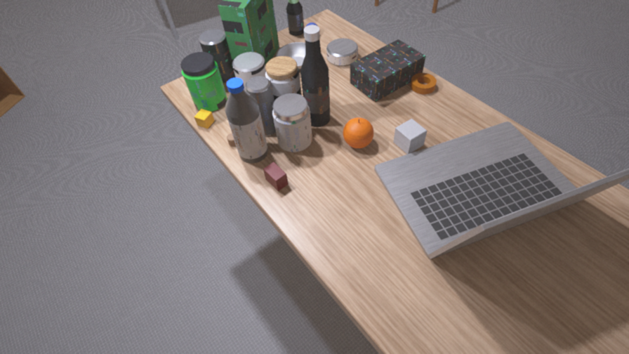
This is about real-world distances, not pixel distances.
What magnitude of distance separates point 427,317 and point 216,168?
135.5 centimetres

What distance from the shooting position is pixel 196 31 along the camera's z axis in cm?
251.6

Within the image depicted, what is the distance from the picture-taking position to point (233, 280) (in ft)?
4.710

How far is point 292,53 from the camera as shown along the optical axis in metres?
1.065

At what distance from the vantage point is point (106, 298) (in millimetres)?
1422

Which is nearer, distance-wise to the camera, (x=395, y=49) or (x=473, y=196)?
(x=473, y=196)

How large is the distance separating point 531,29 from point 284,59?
213.2 cm

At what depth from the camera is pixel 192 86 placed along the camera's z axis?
88.2 centimetres

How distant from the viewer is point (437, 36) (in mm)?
2329

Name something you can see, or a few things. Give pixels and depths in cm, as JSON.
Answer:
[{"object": "block", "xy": [204, 119], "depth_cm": 89.0}, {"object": "bottle", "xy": [246, 123], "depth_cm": 74.4}, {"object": "jar", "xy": [203, 81], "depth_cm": 87.2}]

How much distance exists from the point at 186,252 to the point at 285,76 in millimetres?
992

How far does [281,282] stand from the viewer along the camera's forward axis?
4.657 feet

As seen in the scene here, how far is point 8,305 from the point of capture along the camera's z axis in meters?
1.427

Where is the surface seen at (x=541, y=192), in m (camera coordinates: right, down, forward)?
(0.435, 0.029, 0.735)

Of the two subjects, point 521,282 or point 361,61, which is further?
point 361,61

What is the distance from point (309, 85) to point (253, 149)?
0.180 metres

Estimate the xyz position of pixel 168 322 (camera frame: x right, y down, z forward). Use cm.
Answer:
(-51.7, 51.2, 135.4)

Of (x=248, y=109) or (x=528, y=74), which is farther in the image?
(x=528, y=74)
